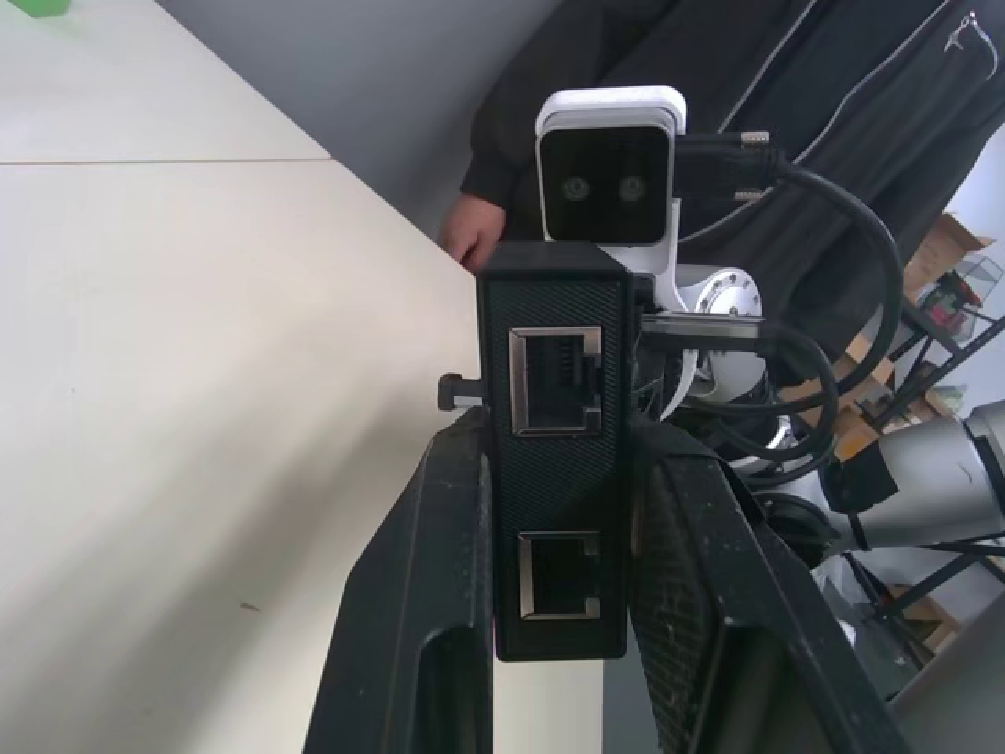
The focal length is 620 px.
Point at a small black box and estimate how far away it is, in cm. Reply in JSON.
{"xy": [556, 329], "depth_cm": 8.4}
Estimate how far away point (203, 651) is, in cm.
19.1
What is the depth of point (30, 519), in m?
0.183
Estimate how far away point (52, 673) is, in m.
0.161
